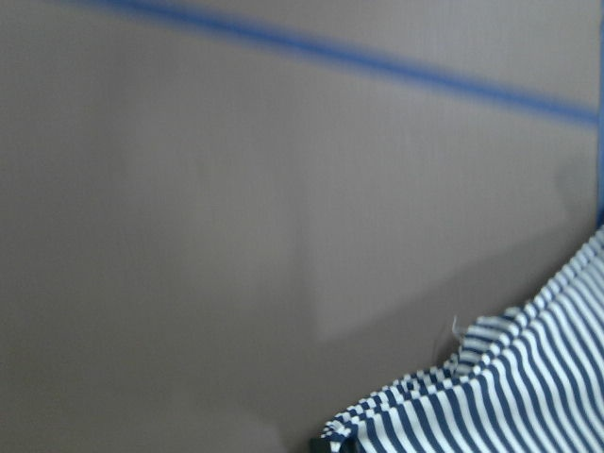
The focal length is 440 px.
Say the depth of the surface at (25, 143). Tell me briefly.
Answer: Close to 7.9 inches.
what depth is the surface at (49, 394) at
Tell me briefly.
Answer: Roughly 7.4 inches from the viewpoint.
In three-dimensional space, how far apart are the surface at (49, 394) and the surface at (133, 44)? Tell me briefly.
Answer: 6.5 inches or so.
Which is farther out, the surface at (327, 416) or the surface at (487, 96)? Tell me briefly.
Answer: It would be the surface at (487, 96).
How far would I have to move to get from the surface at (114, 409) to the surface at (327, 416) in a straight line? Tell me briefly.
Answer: Somewhere around 3.7 inches.
